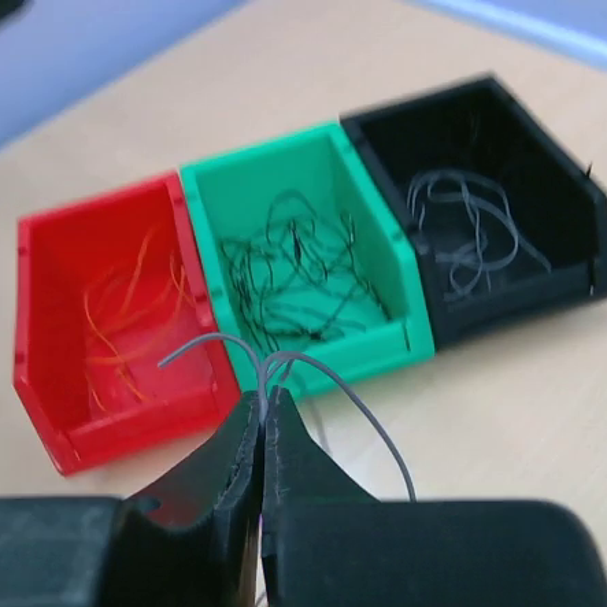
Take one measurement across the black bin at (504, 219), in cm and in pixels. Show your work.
Physical size: about 12.3 cm
Edges: (403, 228), (589, 171)
Apparent size = sqrt((589 - 403)^2 + (228 - 171)^2) = 195 px
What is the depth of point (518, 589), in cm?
3.0
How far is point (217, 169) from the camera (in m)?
0.385
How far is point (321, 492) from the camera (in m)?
0.079
